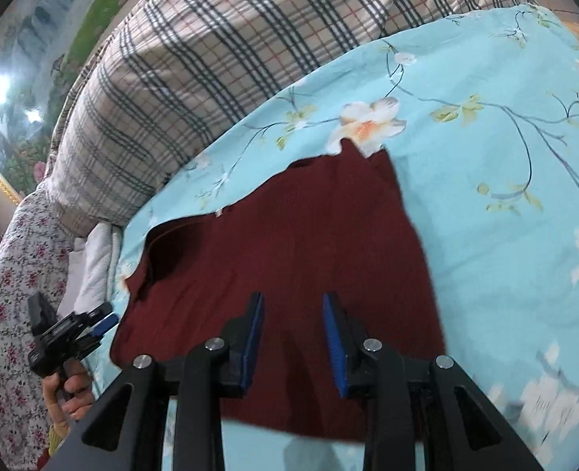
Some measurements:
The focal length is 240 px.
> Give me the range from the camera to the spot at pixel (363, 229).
6.6 inches
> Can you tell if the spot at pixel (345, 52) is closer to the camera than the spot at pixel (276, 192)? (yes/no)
no
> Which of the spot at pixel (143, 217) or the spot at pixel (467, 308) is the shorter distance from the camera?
the spot at pixel (467, 308)
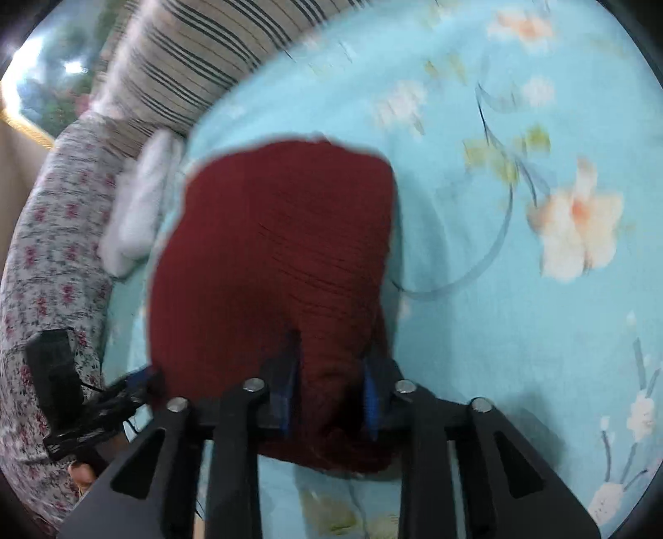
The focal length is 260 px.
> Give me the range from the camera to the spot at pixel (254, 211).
5.8 inches
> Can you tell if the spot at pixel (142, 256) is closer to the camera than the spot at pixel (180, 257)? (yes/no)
no
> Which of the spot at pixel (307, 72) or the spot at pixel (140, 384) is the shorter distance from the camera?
the spot at pixel (140, 384)
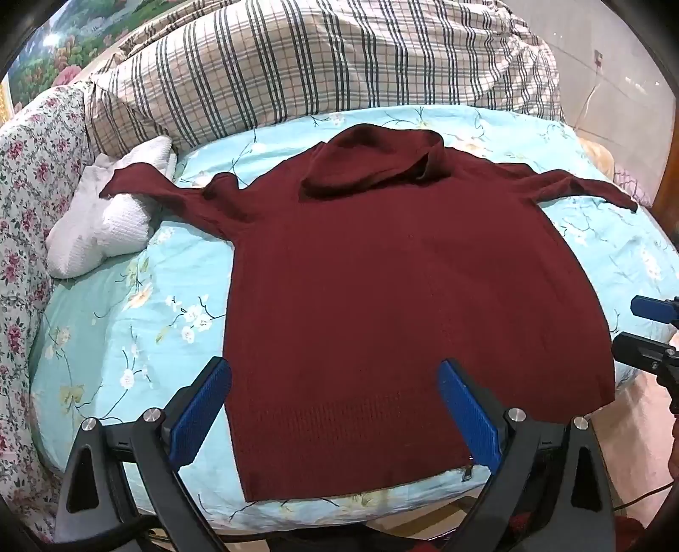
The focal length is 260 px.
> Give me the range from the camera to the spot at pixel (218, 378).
3.9 inches
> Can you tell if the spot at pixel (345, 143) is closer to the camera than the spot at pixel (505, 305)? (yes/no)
no
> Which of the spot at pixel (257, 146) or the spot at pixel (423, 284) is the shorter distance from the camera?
the spot at pixel (423, 284)
